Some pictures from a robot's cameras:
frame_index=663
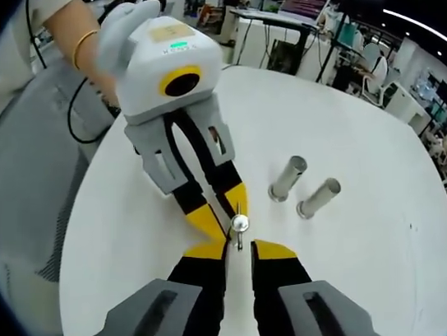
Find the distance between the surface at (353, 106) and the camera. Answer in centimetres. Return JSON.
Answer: {"value_cm": 41}
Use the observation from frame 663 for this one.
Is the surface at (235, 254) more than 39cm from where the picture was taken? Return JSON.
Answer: {"value": false}
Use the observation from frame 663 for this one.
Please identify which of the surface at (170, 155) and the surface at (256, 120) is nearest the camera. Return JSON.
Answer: {"value": "surface at (170, 155)"}
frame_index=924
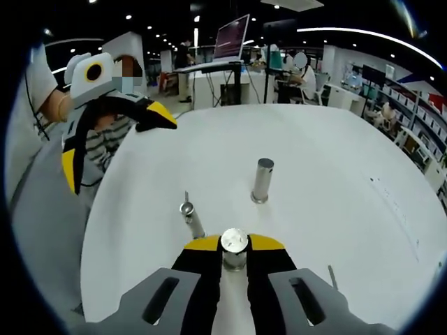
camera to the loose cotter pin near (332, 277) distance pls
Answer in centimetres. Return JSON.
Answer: {"value_cm": 11}
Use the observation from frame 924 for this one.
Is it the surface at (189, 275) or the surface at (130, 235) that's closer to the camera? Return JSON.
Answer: {"value": "surface at (189, 275)"}
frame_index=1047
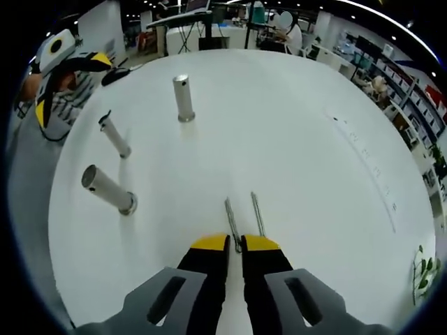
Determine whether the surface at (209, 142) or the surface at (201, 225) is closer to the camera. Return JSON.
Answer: {"value": "surface at (201, 225)"}
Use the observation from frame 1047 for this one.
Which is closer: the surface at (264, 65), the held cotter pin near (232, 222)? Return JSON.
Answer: {"value": "held cotter pin near (232, 222)"}
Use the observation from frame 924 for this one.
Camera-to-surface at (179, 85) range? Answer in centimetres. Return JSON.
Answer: {"value_cm": 297}
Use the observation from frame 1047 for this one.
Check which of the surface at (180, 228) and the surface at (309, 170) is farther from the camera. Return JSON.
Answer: {"value": "surface at (309, 170)"}
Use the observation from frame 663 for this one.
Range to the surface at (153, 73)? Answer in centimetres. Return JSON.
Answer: {"value_cm": 7}
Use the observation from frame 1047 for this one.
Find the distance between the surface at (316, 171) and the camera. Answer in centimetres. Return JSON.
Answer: {"value_cm": 17}
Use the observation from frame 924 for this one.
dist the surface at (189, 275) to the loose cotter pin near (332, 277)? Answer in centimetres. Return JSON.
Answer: {"value_cm": 17}
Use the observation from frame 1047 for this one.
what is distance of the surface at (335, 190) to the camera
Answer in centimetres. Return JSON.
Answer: {"value_cm": 15}
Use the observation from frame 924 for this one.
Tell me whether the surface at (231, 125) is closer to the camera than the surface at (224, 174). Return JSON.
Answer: {"value": false}
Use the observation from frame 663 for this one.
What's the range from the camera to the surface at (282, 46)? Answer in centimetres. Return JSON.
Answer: {"value_cm": 182}
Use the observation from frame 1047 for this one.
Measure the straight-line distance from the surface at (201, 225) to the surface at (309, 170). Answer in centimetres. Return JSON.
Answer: {"value_cm": 14}
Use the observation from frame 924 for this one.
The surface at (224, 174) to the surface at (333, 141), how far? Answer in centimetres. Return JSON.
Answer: {"value_cm": 33}
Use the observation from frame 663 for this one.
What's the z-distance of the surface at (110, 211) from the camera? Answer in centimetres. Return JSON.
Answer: {"value_cm": 17}
